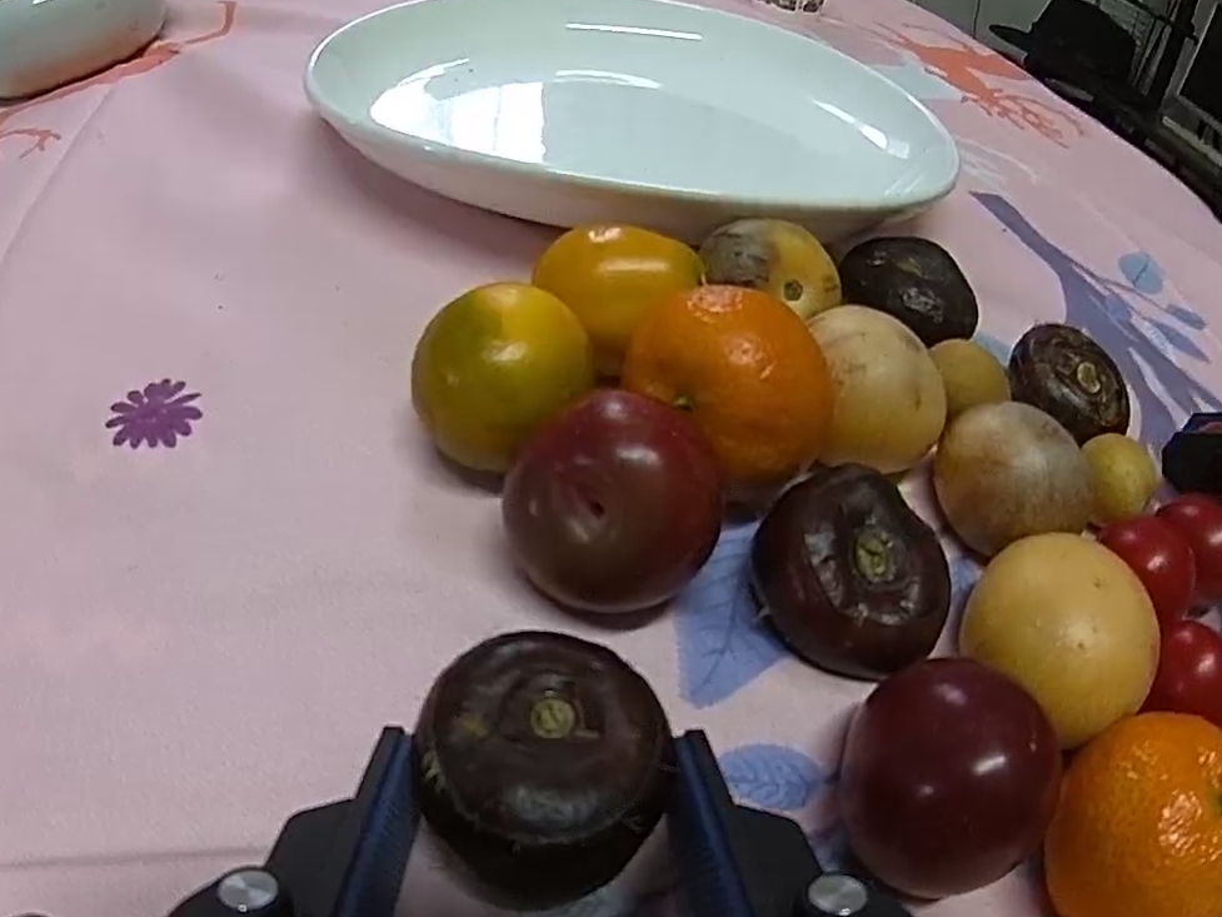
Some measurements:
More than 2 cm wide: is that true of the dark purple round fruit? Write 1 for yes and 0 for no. 1
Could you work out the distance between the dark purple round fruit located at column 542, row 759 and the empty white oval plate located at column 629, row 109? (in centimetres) Roughly 28.2 cm
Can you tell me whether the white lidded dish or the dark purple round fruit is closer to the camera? The dark purple round fruit
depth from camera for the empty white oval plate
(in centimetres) Roughly 28.4 cm
